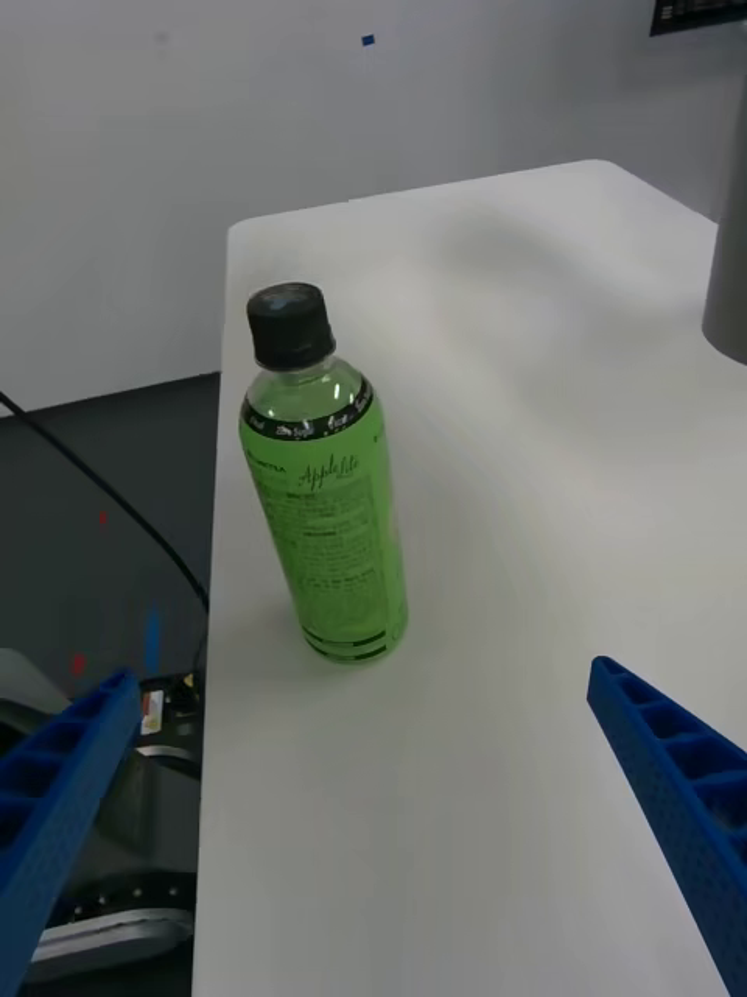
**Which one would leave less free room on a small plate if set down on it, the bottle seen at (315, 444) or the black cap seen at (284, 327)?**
the bottle

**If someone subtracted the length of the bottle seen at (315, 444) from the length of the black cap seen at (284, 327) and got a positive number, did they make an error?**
yes

